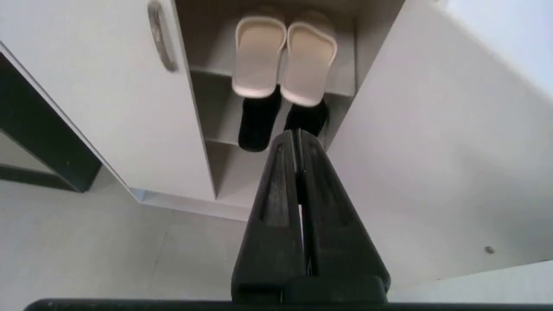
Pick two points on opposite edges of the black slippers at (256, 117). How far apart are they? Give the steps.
Physical size ~ 8.6 cm
Edges: (242, 116), (274, 120)
Size in pixels = sqrt((274 - 242)**2 + (120 - 116)**2) = 32 px
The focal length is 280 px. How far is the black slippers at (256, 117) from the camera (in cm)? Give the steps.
Depth = focal length * physical size / size in pixels = 280 * 8.6 / 32 = 75.2 cm
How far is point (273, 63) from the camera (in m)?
0.541
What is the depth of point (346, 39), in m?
0.565
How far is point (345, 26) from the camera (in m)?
0.576
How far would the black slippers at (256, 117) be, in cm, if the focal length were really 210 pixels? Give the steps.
Depth = focal length * physical size / size in pixels = 210 * 8.6 / 32 = 56.4 cm
